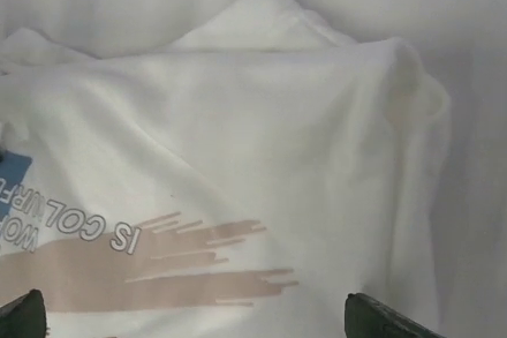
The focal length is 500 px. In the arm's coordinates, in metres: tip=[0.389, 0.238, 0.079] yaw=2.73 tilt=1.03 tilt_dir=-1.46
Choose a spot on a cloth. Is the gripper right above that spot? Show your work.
Cloth: at (216, 174)
Where the gripper would land: (294, 284)
Gap right in the image ~ -0.025 m
Gap up in the image ~ 0.043 m
Image right, in the arm's axes = (cos(yaw), sin(yaw)) = (cos(2.73), sin(2.73)) = (-0.916, 0.400)
Image up, in the arm's axes = (-sin(yaw), cos(yaw)) = (-0.400, -0.916)
Move = gap right * image right + gap up * image up = -0.025 * (-0.916, 0.400) + 0.043 * (-0.400, -0.916) = (0.006, -0.049) m
Target = tip + move = (0.389, 0.238) + (0.006, -0.049) = (0.395, 0.189) m
Distance to move = sqrt(0.006**2 + (-0.049)**2) = 0.049 m
Lined up (within 0.02 m)? 0.049 >= 0.02, so no
